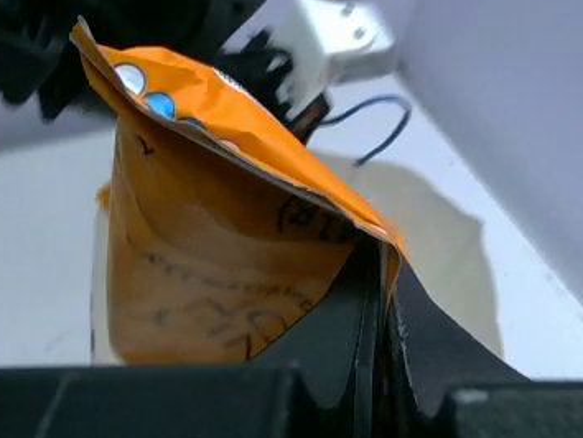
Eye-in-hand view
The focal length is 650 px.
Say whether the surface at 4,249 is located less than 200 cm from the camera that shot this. yes
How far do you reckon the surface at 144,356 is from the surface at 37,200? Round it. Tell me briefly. Best guess: 64 cm.
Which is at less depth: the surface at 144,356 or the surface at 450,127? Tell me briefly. It's the surface at 144,356.
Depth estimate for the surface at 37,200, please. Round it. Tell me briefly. 78 cm or so.
